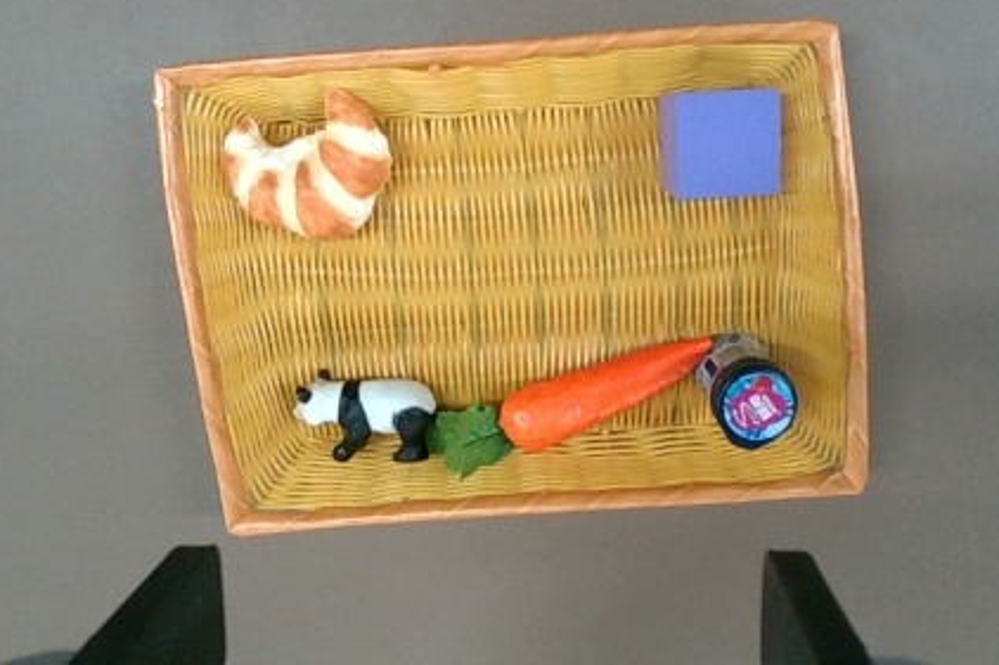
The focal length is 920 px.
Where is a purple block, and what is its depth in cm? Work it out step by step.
Position in the image: (723, 143)
Endpoints: (661, 144), (782, 144)
Apparent size = 782 - 661 = 121 px
True size ≈ 6.9 cm
Depth = focal length × true size / apparent size = 920 × 6.9 / 121 = 52.5 cm
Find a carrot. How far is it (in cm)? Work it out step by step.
Position in the image: (600, 394)
Endpoints: (502, 430), (706, 353)
Apparent size = √((706 - 502)² + (430 - 353)²) = 218 px
True size ≈ 13.8 cm
Depth = focal length × true size / apparent size = 920 × 13.8 / 218 = 58.2 cm
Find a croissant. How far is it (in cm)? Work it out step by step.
Position in the image: (306, 162)
Endpoints: (236, 200), (390, 145)
Apparent size = √((390 - 236)² + (200 - 145)²) = 164 px
True size ≈ 9.9 cm
Depth = focal length × true size / apparent size = 920 × 9.9 / 164 = 55.5 cm
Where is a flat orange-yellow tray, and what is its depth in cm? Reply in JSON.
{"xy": [517, 50], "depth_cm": 52.7}
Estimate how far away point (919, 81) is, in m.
0.59
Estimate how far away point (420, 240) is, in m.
0.60
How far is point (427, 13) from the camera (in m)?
0.58
